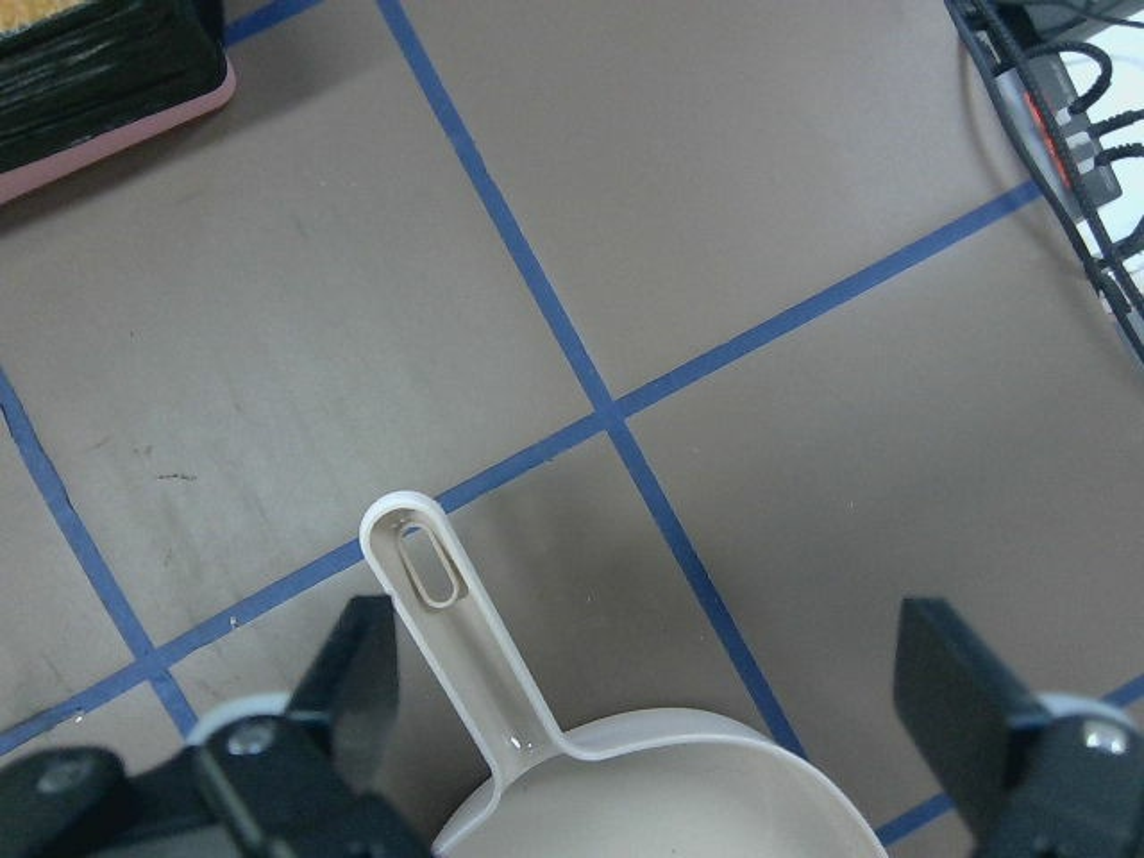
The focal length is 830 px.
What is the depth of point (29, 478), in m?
0.365
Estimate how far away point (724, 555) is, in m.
0.383
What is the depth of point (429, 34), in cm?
39.5
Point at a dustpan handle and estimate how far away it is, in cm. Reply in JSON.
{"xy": [458, 630], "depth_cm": 37.3}
